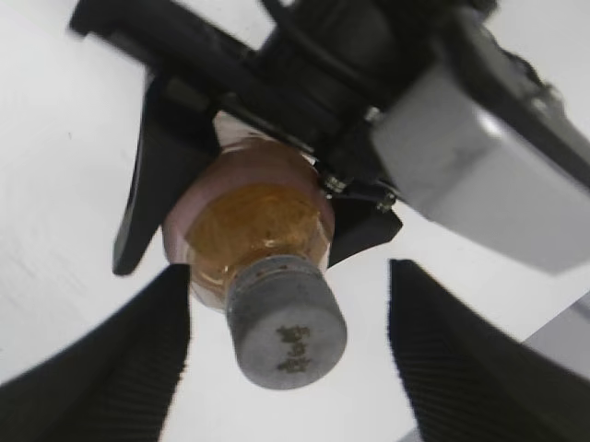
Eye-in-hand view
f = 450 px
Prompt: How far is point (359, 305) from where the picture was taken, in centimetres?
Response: Roughly 40.5 centimetres

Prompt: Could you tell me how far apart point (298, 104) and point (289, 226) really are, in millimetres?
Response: Roughly 36 millimetres

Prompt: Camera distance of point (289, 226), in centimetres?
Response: Roughly 13.4 centimetres

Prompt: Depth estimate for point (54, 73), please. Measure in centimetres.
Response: Roughly 26.9 centimetres

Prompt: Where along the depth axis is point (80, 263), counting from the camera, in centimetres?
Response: Roughly 32.0 centimetres

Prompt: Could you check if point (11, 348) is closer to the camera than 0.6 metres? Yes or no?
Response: Yes

